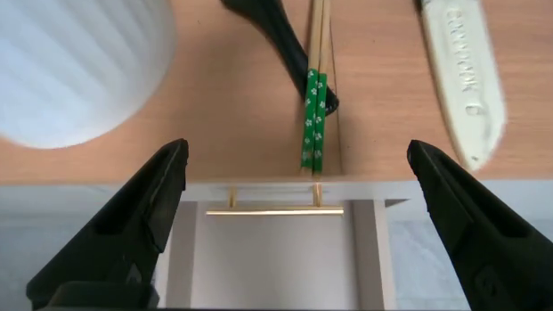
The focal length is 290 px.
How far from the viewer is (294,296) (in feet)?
1.876

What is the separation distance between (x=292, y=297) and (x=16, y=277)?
0.985 m

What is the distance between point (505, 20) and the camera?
28.9cm

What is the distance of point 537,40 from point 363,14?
6.72 inches

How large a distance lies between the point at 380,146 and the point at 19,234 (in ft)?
4.143

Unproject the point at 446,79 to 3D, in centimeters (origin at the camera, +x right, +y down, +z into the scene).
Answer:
(14.5, -6.5, 24.7)

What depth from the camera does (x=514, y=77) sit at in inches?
10.42

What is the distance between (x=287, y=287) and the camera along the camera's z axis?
577mm

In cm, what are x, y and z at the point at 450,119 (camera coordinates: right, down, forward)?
(14.3, -2.9, 23.9)

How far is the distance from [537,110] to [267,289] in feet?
1.664

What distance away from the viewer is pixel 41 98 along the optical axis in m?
0.174

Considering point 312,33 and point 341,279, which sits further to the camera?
point 341,279

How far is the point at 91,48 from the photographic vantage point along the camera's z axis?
16.6cm

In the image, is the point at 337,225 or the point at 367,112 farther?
the point at 337,225

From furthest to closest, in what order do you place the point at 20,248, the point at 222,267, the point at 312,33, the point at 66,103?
the point at 20,248, the point at 222,267, the point at 312,33, the point at 66,103

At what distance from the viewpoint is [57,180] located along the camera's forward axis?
0.224m

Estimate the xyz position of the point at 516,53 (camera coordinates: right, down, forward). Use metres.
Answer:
(0.230, -0.098, 0.275)

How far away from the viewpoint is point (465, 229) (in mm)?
87

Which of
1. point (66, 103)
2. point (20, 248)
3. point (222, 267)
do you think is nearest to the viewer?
point (66, 103)

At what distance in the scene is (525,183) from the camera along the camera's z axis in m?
0.243

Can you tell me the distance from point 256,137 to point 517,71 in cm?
25.1

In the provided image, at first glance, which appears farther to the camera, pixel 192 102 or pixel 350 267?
pixel 350 267

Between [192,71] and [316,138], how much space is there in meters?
0.123
